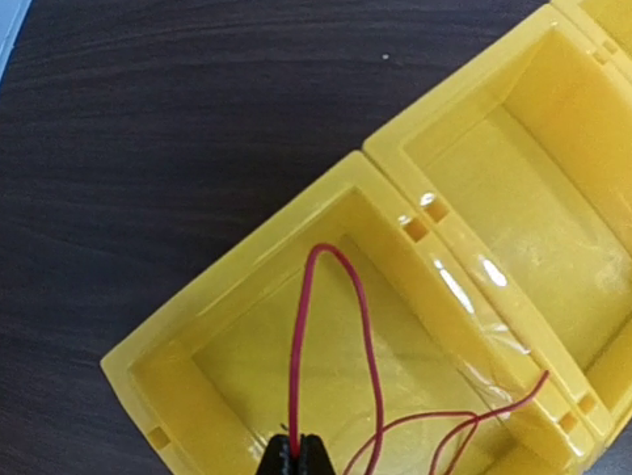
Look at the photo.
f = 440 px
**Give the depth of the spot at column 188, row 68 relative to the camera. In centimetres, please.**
24.8 centimetres

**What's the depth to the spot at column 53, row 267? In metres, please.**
0.225 metres

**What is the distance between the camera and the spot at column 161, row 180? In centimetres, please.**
23.3 centimetres

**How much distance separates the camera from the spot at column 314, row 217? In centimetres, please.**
14.6 centimetres

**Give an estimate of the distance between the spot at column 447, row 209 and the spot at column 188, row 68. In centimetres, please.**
18.5 centimetres

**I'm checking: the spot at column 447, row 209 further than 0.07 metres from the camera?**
Yes

